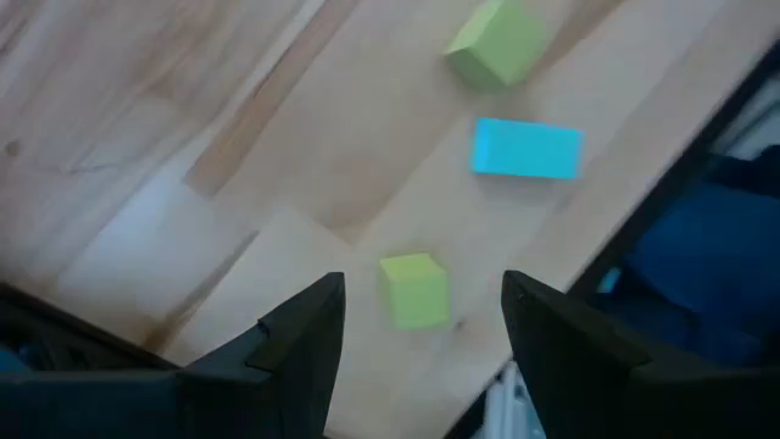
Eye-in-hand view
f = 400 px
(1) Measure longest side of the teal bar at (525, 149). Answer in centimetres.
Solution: 6 centimetres
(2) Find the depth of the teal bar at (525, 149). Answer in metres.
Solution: 0.21 metres
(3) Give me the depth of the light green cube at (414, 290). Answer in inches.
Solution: 8 inches
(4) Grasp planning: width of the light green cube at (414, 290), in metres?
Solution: 0.03 metres
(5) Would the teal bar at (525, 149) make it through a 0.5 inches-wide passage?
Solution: no
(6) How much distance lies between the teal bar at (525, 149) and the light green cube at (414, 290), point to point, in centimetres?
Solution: 10 centimetres
